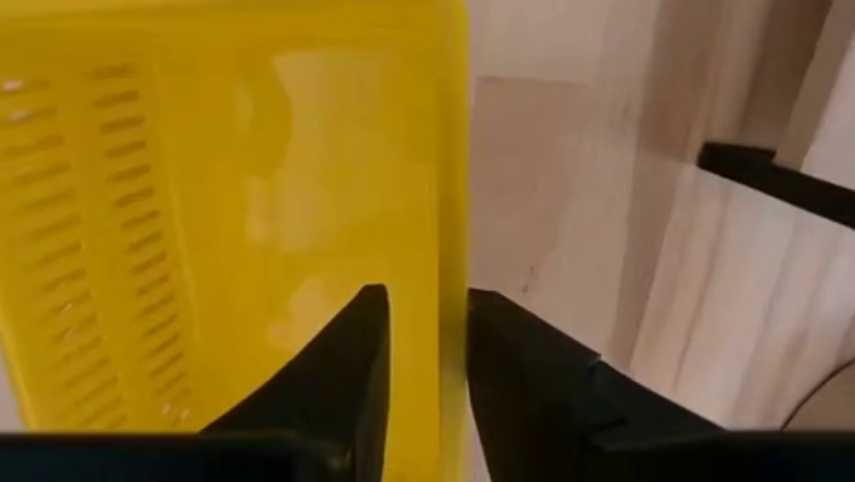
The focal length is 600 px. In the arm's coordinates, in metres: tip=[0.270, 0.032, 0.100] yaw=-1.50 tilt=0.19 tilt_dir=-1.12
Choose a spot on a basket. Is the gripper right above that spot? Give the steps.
Basket: at (203, 126)
Going straight down, the gripper lands at: (359, 181)
Offset right in the image: about -0.049 m
Offset up in the image: about 0.019 m
Image right, in the arm's axes = (cos(yaw), sin(yaw)) = (cos(-1.50), sin(-1.50)) = (0.071, -0.997)
Image up, in the arm's axes = (-sin(yaw), cos(yaw)) = (0.997, 0.071)
Move = offset right * image right + offset up * image up = -0.049 * (0.071, -0.997) + 0.019 * (0.997, 0.071) = (0.015, 0.050) m
Goal = tip + move = (0.270, 0.032) + (0.015, 0.050) = (0.285, 0.082) m
Distance to move = sqrt(0.015^2 + 0.050^2) = 0.052 m
Lined up (within 0.02 m)? 0.052 >= 0.02, so no
